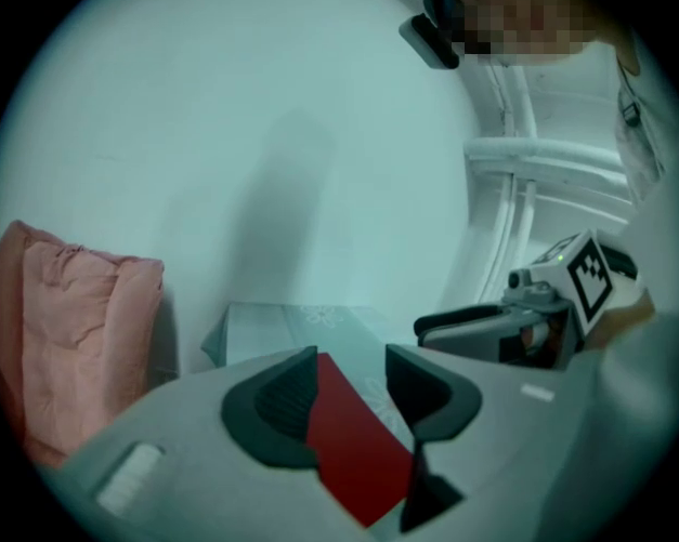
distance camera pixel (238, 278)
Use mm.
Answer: Approximately 441 mm.
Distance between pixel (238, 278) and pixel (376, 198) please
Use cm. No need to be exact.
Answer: Around 57 cm, point to point.
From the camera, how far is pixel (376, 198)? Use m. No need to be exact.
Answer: The camera is 0.60 m from pixel (376, 198).
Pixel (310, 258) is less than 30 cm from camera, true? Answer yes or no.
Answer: no
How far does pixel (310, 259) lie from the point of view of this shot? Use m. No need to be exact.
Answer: About 0.55 m.
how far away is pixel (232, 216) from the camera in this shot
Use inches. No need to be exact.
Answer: 15 in from the camera.
